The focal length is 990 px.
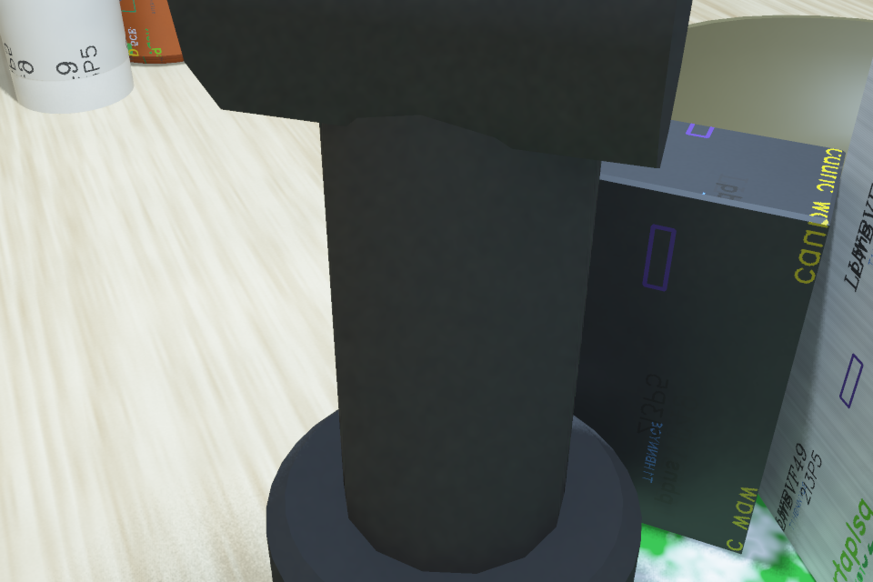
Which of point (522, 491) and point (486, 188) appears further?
point (522, 491)

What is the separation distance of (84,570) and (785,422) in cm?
16.0

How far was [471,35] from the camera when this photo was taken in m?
0.111

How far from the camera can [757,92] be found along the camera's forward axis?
38.5cm

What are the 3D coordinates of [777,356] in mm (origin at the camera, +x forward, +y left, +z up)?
(190, -66, -13)

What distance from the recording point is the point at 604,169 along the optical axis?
0.187 metres

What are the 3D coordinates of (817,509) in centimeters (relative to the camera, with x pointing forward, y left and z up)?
(21.0, -8.1, -4.7)

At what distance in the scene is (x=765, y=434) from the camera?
20.1 centimetres

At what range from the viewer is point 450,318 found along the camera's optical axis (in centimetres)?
14.2

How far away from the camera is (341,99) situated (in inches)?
4.93

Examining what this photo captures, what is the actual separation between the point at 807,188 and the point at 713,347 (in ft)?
0.117

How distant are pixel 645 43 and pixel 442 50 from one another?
23 millimetres

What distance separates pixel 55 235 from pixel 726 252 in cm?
24.1

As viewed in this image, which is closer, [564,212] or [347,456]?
[564,212]

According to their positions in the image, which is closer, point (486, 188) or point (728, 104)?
point (486, 188)

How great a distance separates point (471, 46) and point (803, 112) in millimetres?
309

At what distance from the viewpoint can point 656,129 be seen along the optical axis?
114mm

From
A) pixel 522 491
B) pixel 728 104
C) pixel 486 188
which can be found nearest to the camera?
pixel 486 188

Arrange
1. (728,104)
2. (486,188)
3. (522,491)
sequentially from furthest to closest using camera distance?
(728,104) > (522,491) > (486,188)

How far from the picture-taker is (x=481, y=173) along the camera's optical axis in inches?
5.06

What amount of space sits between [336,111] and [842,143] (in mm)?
303

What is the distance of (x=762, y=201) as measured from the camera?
177 millimetres

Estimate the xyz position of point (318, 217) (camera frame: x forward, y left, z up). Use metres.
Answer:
(0.348, 0.042, 0.026)
